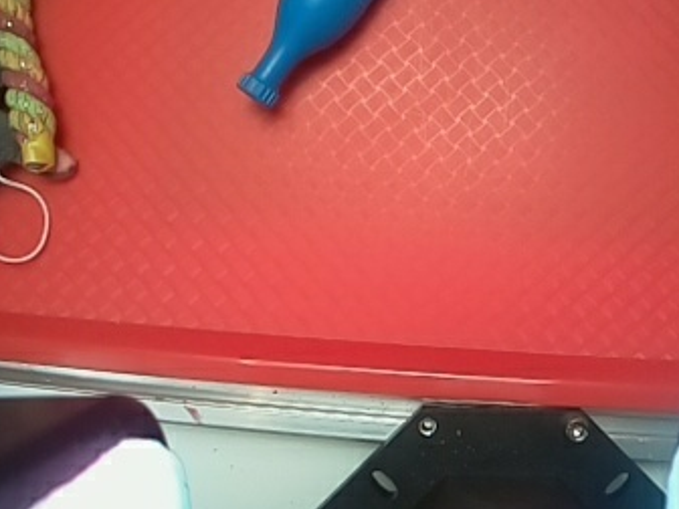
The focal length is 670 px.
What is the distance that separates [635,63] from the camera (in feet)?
0.89

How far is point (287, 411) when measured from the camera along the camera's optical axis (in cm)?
29.0

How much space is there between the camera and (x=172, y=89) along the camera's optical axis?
0.30 meters

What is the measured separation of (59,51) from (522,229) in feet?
0.73

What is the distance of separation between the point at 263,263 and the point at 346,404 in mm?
69

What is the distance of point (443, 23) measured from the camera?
28.2 cm

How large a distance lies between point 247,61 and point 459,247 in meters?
0.12

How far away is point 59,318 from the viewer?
0.30 meters

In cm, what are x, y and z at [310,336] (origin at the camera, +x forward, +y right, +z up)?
(28.8, -1.3, -3.5)

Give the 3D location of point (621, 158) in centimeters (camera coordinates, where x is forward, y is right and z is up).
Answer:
(27.1, 11.9, 4.0)

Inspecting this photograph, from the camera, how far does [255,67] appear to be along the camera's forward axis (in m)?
0.27

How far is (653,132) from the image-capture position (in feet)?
0.88

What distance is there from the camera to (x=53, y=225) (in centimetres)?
30.4

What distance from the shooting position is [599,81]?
27.3cm

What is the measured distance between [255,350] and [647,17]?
0.22 meters

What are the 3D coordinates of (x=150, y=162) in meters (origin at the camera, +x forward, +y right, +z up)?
(0.299, -0.084, 0.040)

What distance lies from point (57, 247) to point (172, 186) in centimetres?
5.9

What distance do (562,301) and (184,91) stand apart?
0.616 ft
